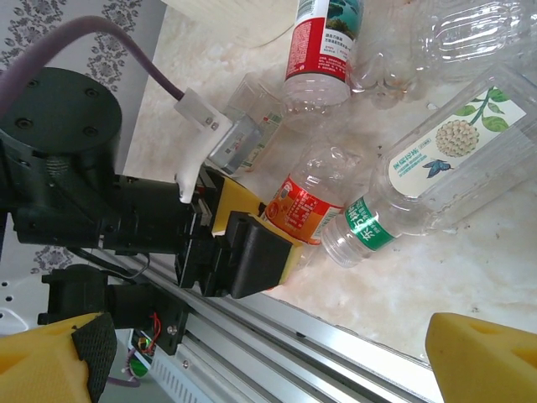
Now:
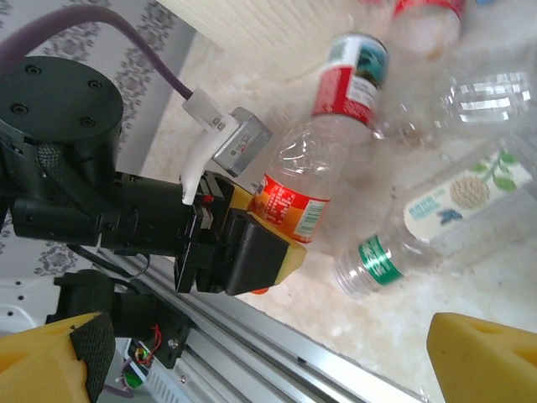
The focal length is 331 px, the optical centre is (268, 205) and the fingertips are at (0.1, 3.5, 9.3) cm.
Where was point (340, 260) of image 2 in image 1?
[327, 228]
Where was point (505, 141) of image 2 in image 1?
[494, 78]
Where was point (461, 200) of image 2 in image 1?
[448, 148]
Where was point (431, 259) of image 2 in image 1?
[422, 217]
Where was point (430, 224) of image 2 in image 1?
[417, 178]
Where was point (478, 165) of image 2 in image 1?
[465, 108]
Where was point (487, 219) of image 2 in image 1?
[479, 166]
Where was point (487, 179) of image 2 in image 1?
[475, 122]
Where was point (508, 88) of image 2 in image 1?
[495, 19]
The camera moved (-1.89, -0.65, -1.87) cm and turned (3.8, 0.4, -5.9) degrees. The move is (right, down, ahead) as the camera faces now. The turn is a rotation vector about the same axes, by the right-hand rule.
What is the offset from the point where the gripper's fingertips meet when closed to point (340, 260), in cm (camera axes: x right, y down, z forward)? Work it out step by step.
Same point in image 1: (327, 228)
Lens distortion: small
Without the rotation = (327, 228) rotated by (-3.8, -0.4, 5.9) degrees = (321, 256)
Disparity in x = 321 - 340 = -19 px
Pixels from centre = 321 - 268 = 53 px
Depth = (focal length * move right - pixels from centre * move ahead) / disparity = (331 * (-1.89) - 53 * (-1.87)) / (-19) = (-625.59 - (-99.11)) / (-19) = -526.48 / (-19) = 27.7 cm
Right of the camera = (x - centre x) * depth / focal length = (340 - 268) * 27.7 / 331 = 6.0 cm
Down from the camera = (y - centre y) * depth / focal length = (260 - 205) * 27.7 / 331 = 4.6 cm
Offset = (right, down, depth) - fingertips = (6.0, 4.6, 27.7) - (0.1, 3.5, 9.3) = (5.9, 1.1, 18.4) cm
Is that point where the fingertips would close? no
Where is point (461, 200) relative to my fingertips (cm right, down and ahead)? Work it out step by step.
Same point in image 1: (448, 148)
Lens distortion: small
Without the rotation = (448, 148) rotated by (-3.8, -0.4, 5.9) degrees = (447, 189)
Disparity in x = 447 - 461 = -14 px
Pixels from centre = 447 - 268 = 179 px
Depth = (focal length * move right - pixels from centre * move ahead) / disparity = (331 * (-1.89) - 179 * (-1.87)) / (-14) = (-625.59 - (-334.73)) / (-14) = -290.86 / (-14) = 20.8 cm
Right of the camera = (x - centre x) * depth / focal length = (461 - 268) * 20.8 / 331 = 12.1 cm
Down from the camera = (y - centre y) * depth / focal length = (200 - 205) * 20.8 / 331 = -0.3 cm
Offset = (right, down, depth) - fingertips = (12.1, -0.3, 20.8) - (0.1, 3.5, 9.3) = (12.0, -3.8, 11.5) cm
Is that point where the fingertips would close? no
